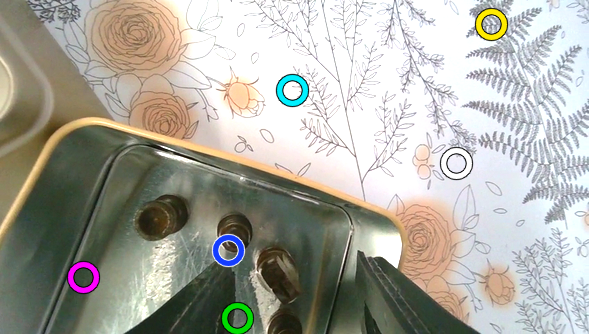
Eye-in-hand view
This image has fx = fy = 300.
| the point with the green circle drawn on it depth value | 0.134 metres |
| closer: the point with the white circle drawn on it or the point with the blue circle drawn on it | the point with the blue circle drawn on it |
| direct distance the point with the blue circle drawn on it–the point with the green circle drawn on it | 0.035 metres |
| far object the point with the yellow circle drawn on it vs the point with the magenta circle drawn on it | the point with the yellow circle drawn on it |
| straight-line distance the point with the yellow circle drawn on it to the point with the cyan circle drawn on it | 0.134 metres |
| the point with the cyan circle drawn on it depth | 0.150 metres |
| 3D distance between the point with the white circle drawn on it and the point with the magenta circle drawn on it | 0.190 metres |
